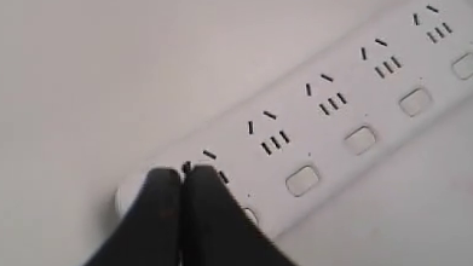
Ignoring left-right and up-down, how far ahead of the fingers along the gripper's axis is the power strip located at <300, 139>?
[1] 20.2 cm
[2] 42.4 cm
1

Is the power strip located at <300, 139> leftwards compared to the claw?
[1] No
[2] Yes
1

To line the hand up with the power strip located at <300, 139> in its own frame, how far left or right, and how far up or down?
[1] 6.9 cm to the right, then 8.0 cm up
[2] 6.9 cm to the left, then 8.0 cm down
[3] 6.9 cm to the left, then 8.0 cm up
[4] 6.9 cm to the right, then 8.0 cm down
4

